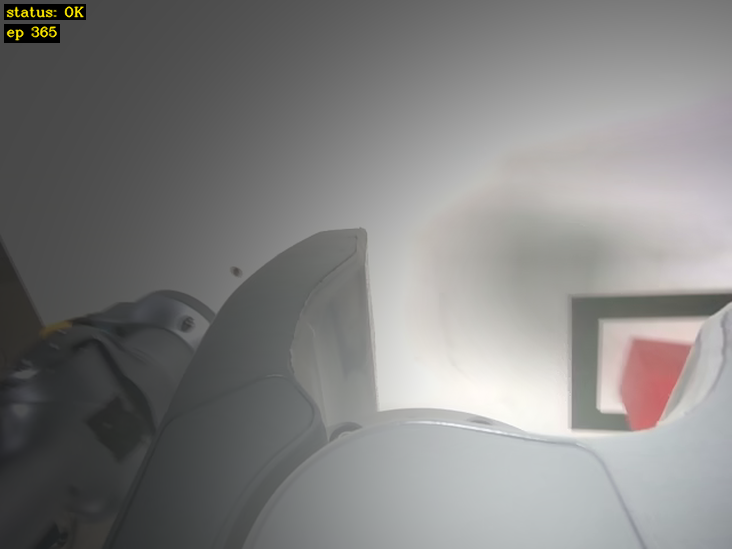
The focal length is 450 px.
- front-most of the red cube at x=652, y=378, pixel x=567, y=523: pixel x=567, y=523
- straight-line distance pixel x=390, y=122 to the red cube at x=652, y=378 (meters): 0.206
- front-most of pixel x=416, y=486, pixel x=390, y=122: pixel x=416, y=486
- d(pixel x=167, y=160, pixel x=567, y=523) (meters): 0.330
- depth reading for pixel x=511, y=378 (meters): 0.310
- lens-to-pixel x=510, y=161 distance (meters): 0.253
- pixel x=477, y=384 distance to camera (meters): 0.320
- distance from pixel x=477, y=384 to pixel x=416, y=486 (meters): 0.282
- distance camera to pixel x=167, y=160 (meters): 0.316
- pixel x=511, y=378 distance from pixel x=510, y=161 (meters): 0.149
